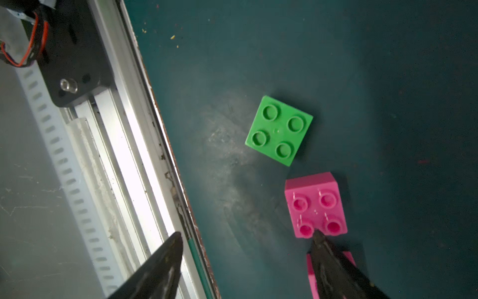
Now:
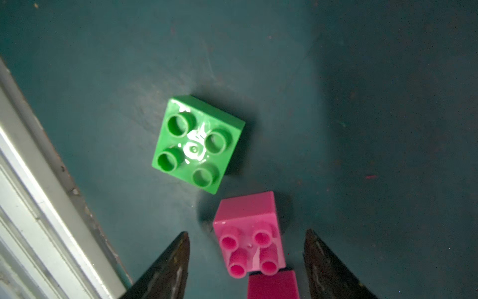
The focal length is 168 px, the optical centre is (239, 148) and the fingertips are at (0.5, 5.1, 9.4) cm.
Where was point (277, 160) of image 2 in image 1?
[336, 146]
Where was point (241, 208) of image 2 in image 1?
[307, 182]
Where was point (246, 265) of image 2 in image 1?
[313, 225]
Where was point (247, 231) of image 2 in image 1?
[313, 198]
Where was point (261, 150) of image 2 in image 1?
[321, 140]
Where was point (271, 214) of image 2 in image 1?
[334, 182]
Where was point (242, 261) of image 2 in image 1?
[310, 222]
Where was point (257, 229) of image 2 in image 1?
[323, 192]
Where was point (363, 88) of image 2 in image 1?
[409, 85]
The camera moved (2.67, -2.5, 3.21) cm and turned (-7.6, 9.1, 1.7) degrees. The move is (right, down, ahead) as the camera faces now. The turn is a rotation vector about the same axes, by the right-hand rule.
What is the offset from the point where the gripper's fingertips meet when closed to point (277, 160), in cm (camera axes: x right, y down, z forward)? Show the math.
Match in image 1: (336, 146)
Lens distortion: small
Without the rotation = (336, 146) rotated by (7.6, -9.1, -1.7) degrees = (304, 122)
Shift in y = 122 - 160 = -38 px
Pixels from centre = 122 - 148 = -26 px
Depth = (focal length × move down - pixels from centre × move ahead) / shift = (168 × (-2.5) - (-26) × 3.21) / (-38) = (-420 - (-83.46)) / (-38) = -336.54 / (-38) = 8.9 cm
Right of the camera = (x - centre x) × depth / focal length = (277 - 239) × 8.9 / 168 = 2.0 cm
Down from the camera = (y - centre y) × depth / focal length = (160 - 148) × 8.9 / 168 = 0.6 cm
Offset = (right, down, depth) - fingertips = (2.0, 0.6, 8.9) - (0.5, 5.1, 9.4) = (1.5, -4.5, -0.5) cm
Between the fingers? no
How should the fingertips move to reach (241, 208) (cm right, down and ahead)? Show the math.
Match in image 1: (307, 182)
Lens distortion: small
Without the rotation = (307, 182) rotated by (7.6, -9.1, -1.7) degrees = (277, 157)
Shift in y = 157 - 208 = -51 px
Pixels from centre = 157 - 148 = 9 px
Depth = (focal length × move down - pixels from centre × move ahead) / shift = (168 × (-2.5) - 9 × 3.21) / (-51) = (-420 - 28.89) / (-51) = -448.89 / (-51) = 8.8 cm
Right of the camera ≈ 0.1 cm
Down from the camera ≈ 2.9 cm
Offset = (right, down, depth) - fingertips = (0.1, 2.9, 8.8) - (0.5, 5.1, 9.4) = (-0.4, -2.2, -0.6) cm
Between the fingers? no
